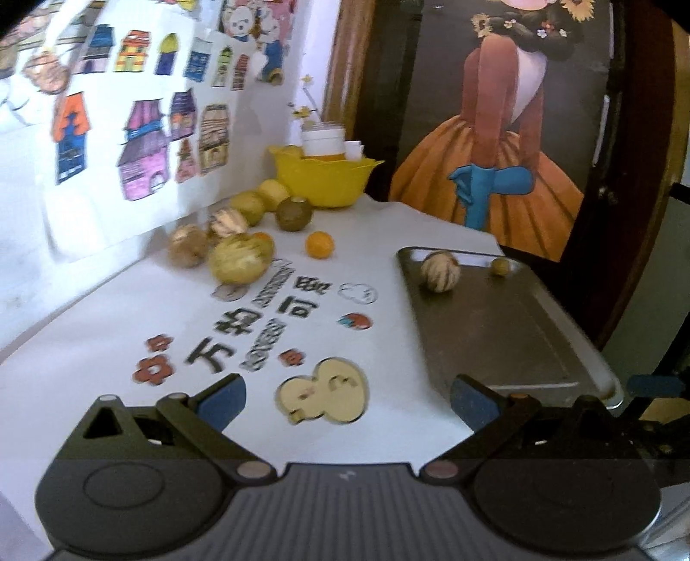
[request] Can I get the width of the kiwi at column 293, row 213?
[a] 5.4 cm [b] 9.1 cm
[reply] a
[request] I want to know how far the kiwi at column 293, row 213 is from the small yellow-green fruit at column 248, row 201.
[a] 1.3 cm [b] 3.9 cm [c] 2.2 cm [d] 6.9 cm
[reply] d
[request] Depth to the orange dress, please.
[a] 84.1 cm [b] 149.7 cm [c] 47.2 cm [d] 266.4 cm
[reply] a
[request] Of the striped melon-like fruit at column 439, row 267 and the small yellow-green fruit at column 248, row 201, which sits deeper in the scene?
[a] the small yellow-green fruit [b] the striped melon-like fruit
[reply] a
